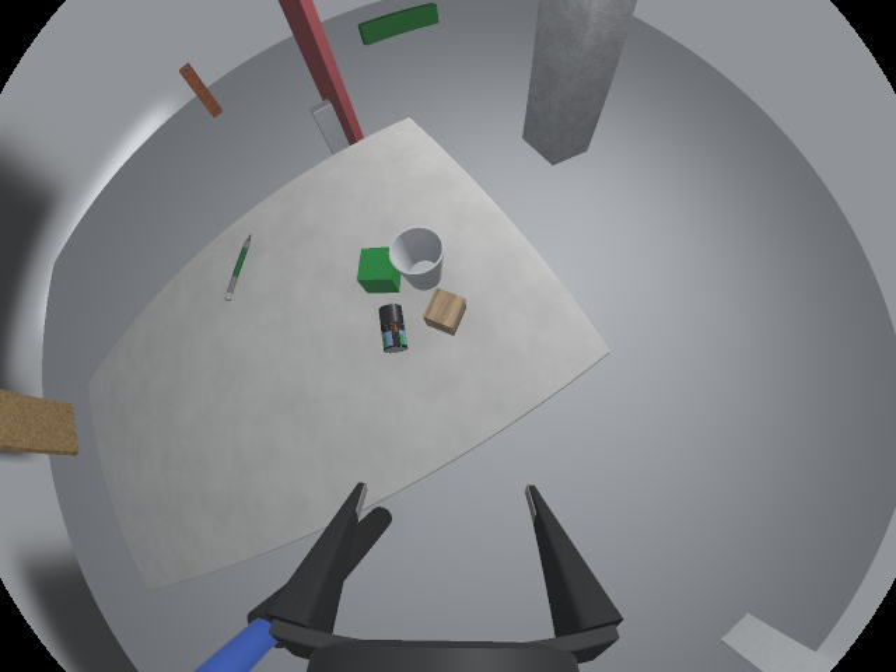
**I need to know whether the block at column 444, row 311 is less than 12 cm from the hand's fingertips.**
no

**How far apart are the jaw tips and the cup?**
37.4 cm

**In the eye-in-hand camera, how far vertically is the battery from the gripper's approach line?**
up 0.1 cm

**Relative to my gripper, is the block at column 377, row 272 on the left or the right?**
left

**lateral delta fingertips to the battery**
left 7.4 cm

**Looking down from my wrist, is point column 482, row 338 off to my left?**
no

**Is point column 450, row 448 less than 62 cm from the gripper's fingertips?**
yes

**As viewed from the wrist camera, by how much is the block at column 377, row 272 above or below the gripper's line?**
up 7.4 cm

